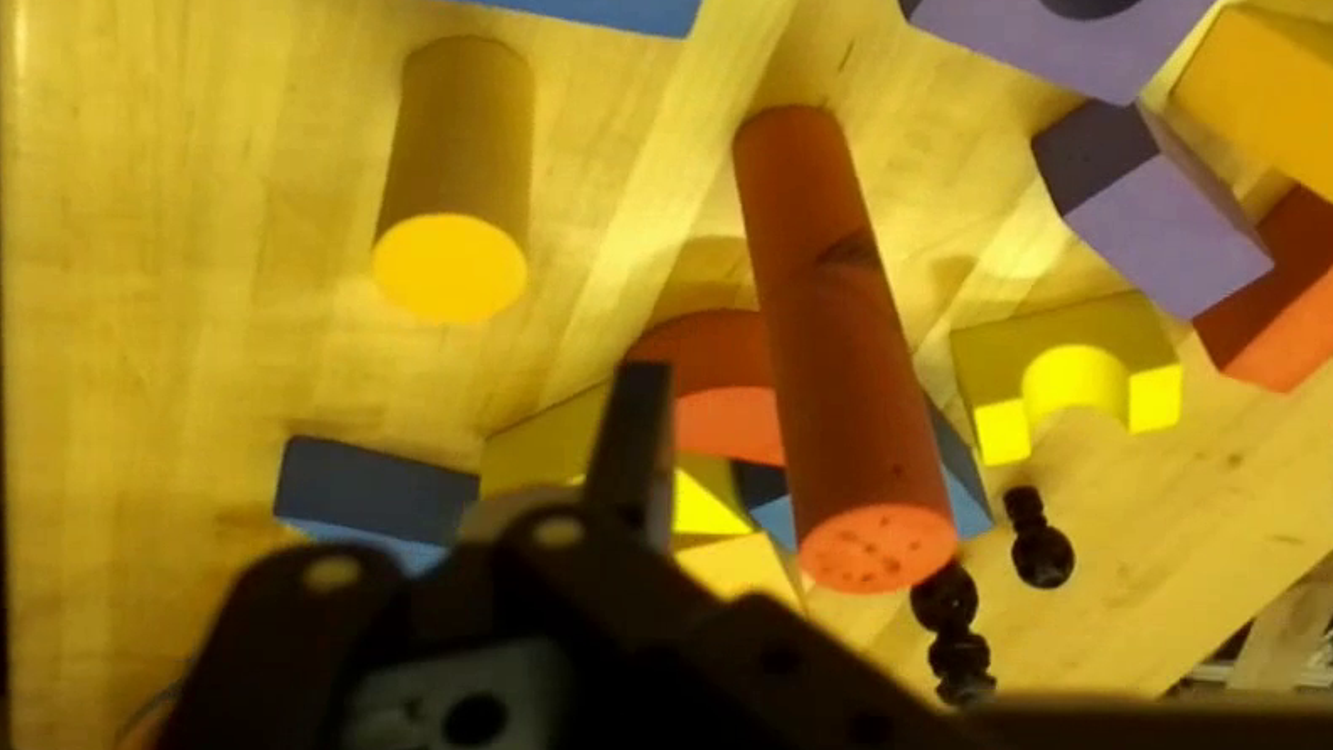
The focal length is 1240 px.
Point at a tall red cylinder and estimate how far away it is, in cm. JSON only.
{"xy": [867, 484], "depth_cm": 27.5}
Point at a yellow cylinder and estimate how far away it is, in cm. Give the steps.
Pixel: (447, 257)
Opposite edges: (386, 177), (529, 183)
Span in pixels = √((529 - 386)² + (183 - 177)²) = 143 px
True span ≈ 3.5 cm
Distance from the camera = focal length × true span / span in pixels = 1240 × 3.5 / 143 = 30.3 cm
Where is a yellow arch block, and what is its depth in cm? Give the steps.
Pixel: (1084, 353)
Opposite edges: (964, 401), (1175, 353)
Span in pixels = √((1175 - 964)² + (401 - 353)²) = 216 px
True span ≈ 7.7 cm
Distance from the camera = focal length × true span / span in pixels = 1240 × 7.7 / 216 = 44.2 cm
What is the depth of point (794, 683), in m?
0.09
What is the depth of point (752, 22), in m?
0.36
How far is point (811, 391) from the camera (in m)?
0.30
